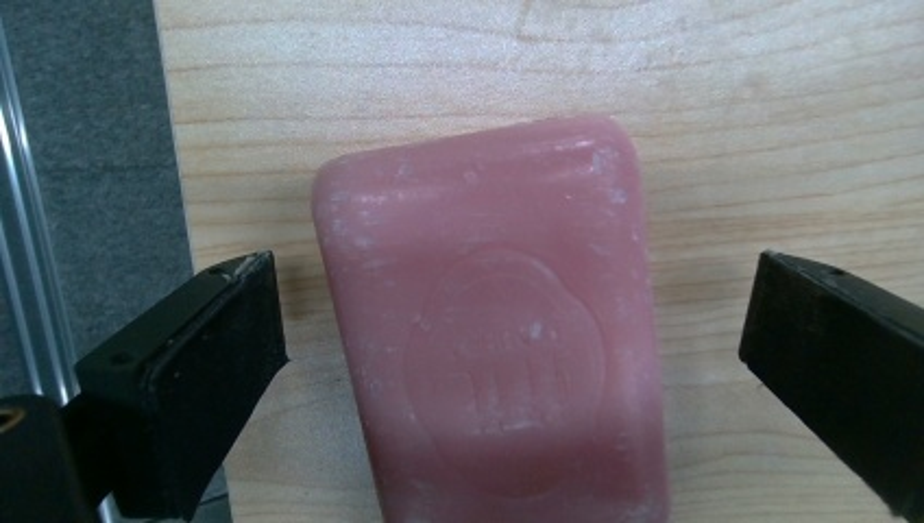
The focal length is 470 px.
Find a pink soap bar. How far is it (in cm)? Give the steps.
Pixel: (480, 225)
Endpoints: (345, 347), (653, 316)
Apparent span = sqrt((653 - 345)^2 + (347 - 316)^2) = 310 px
Physical span ≈ 5.0 cm
Depth = focal length * physical span / apparent span = 470 * 5.0 / 310 = 7.6 cm
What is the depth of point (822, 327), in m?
0.072
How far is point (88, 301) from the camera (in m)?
0.827
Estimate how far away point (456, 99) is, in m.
0.097
